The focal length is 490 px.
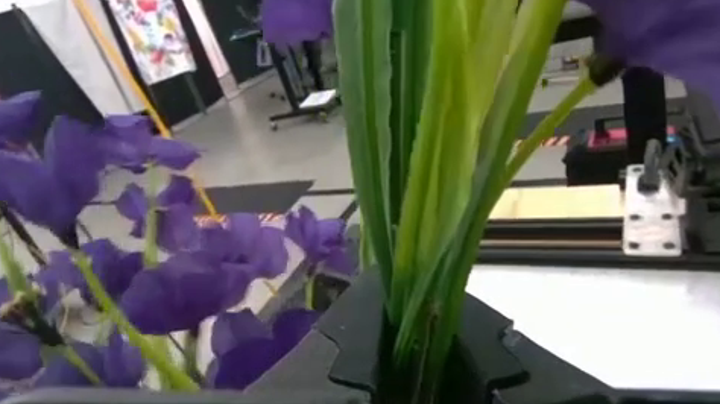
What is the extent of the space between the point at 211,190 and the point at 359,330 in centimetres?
374.2

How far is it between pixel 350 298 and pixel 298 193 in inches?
120.43

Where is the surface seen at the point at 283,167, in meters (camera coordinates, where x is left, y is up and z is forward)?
(0.561, 0.247, 3.588)

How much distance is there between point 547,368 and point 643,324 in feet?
1.464

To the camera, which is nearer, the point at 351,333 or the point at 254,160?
the point at 351,333

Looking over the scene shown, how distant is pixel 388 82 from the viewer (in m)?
0.076

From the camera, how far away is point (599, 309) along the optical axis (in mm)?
468

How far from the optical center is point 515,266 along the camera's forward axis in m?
0.558

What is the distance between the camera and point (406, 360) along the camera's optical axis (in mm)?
81

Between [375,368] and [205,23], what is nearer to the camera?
[375,368]

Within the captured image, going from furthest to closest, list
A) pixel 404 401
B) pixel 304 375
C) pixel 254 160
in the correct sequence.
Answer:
pixel 254 160 > pixel 404 401 > pixel 304 375

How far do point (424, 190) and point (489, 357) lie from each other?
26 millimetres

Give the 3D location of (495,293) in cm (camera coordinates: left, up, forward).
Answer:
(-14.6, -9.9, 53.0)

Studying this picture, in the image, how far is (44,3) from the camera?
4.436 metres

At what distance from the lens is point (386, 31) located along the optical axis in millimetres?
74

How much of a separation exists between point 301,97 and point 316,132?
0.549 metres

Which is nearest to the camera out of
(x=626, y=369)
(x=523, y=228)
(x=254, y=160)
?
(x=626, y=369)

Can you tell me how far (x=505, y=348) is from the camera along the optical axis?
68 mm

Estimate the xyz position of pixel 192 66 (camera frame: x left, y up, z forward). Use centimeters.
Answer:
(191.8, 154.8, 559.7)

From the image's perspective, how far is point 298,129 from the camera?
4318mm

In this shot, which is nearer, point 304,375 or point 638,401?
point 638,401

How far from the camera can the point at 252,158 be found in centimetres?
397.7
